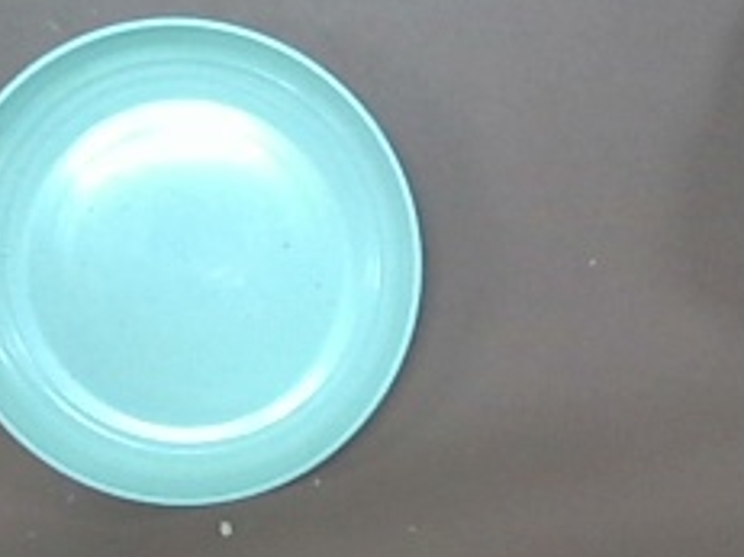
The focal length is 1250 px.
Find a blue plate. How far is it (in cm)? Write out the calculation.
Pixel: (178, 220)
Edge pixels: (6, 90), (350, 433)
Apparent size = √((350 − 6)² + (433 − 90)²) = 486 px
True size ≈ 19.8 cm
Depth = focal length × true size ÷ apparent size = 1250 × 19.8 ÷ 486 = 50.9 cm
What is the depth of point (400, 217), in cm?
51.6
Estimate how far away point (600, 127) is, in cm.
53.2
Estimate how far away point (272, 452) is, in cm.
53.8
